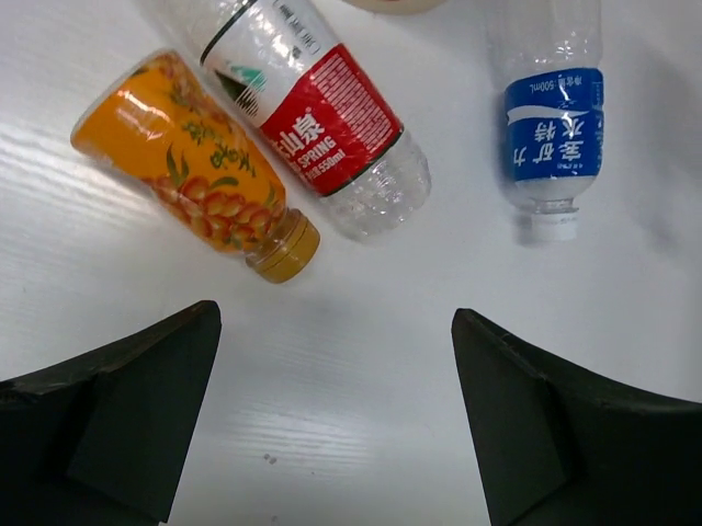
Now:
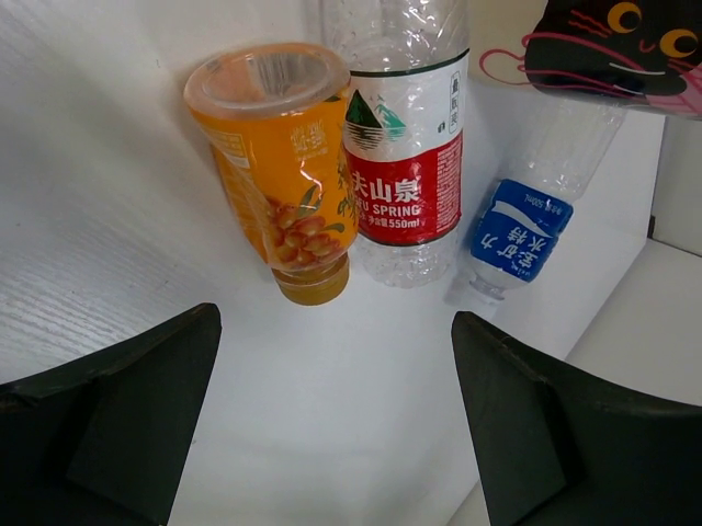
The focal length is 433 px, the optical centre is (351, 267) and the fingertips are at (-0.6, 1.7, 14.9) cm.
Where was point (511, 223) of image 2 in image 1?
[532, 123]
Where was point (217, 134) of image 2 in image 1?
[82, 148]
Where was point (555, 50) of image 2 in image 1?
out of view
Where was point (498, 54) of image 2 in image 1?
out of view
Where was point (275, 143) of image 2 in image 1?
[113, 129]
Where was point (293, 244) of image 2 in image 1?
[196, 214]
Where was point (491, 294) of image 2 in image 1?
[561, 209]
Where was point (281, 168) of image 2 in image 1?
[132, 148]
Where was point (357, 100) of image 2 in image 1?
[221, 78]
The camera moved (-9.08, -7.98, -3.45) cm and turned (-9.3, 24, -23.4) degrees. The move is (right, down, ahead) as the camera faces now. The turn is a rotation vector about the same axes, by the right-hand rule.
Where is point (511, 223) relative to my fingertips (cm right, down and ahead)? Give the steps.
Match in image 1: (532, 123)
Lens distortion: small
Corrected for the turn = (532, 123) rotated by (9.3, -24, 23.4) degrees = (403, 107)
Parallax in y = 107 - 223 = -116 px
Pixels from centre = 107 - 267 = -160 px
Depth = (focal length · move down - pixels from centre · move ahead) / parallax = (433 · (-7.98) - (-160) · (-3.45)) / (-116) = (-3455.34 - 552) / (-116) = -4007.34 / (-116) = 34.5 cm
Right of the camera = (x - centre x) · depth / focal length = (511 - 351) · 34.5 / 433 = 12.7 cm
Down from the camera = (y - centre y) · depth / focal length = (223 - 267) · 34.5 / 433 = -3.5 cm
Offset = (right, down, depth) - fingertips = (12.7, -3.5, 34.5) - (-0.6, 1.7, 14.9) = (13.3, -5.2, 19.6) cm
Between the fingers? no
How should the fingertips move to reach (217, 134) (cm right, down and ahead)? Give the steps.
Match in image 1: (82, 148)
Lens distortion: small
Corrected for the turn = (82, 148) rotated by (9.3, -24, 23.4) degrees = (-185, -225)
Parallax in x = -185 - 217 = -402 px
Pixels from centre = -185 - 351 = -536 px
Depth = (focal length · move right - pixels from centre · move ahead) / parallax = (433 · (-9.08) - (-536) · (-3.45)) / (-402) = (-3931.64 - 1849.2) / (-402) = -5780.84 / (-402) = 14.4 cm
Right of the camera = (x - centre x) · depth / focal length = (217 - 351) · 14.4 / 433 = -4.5 cm
Down from the camera = (y - centre y) · depth / focal length = (134 - 267) · 14.4 / 433 = -4.4 cm
Offset = (right, down, depth) - fingertips = (-4.5, -4.4, 14.4) - (-0.6, 1.7, 14.9) = (-3.9, -6.1, -0.5) cm
Between the fingers? no
